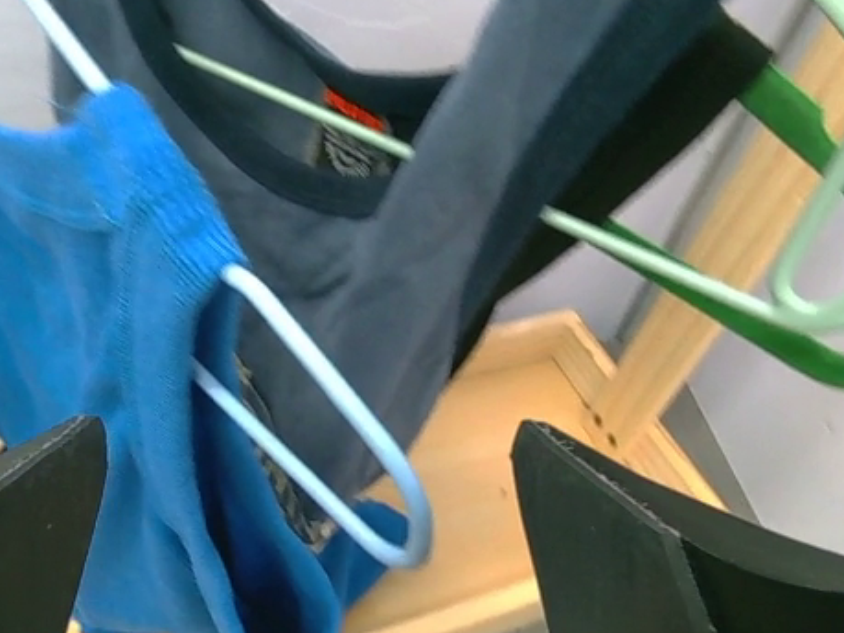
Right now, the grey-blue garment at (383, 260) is 89 mm from the gripper tips.
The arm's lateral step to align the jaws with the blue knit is 59 mm left.
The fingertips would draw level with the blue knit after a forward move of 53 mm.
